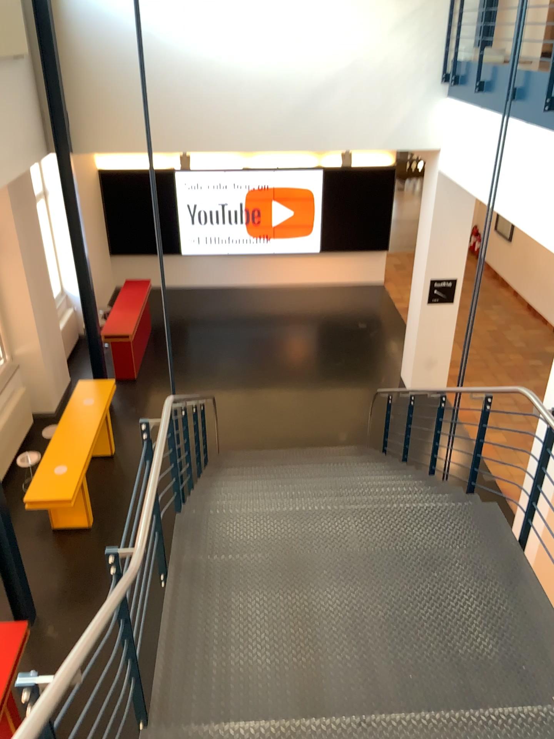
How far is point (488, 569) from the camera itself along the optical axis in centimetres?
362

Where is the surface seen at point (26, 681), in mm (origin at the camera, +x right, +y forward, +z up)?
(-649, 1598, -830)

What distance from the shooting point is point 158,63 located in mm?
4215

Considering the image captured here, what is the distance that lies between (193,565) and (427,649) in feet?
4.52

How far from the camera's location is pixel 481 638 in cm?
321

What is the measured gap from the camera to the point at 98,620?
177 centimetres

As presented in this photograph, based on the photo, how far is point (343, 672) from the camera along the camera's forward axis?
3035 mm

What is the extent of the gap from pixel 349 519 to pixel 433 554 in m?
0.58

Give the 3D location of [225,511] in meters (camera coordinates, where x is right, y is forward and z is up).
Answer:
(-0.35, 4.23, -1.03)

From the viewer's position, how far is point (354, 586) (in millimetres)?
3516

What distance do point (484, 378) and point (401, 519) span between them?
49.9 inches

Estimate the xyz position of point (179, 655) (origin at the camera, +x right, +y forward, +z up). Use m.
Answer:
(-0.49, 3.11, -1.48)

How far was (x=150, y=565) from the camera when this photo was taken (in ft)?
10.7

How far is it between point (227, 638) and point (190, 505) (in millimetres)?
1389

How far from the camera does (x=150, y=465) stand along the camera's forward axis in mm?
2910

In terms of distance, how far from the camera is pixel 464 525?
3.94 meters
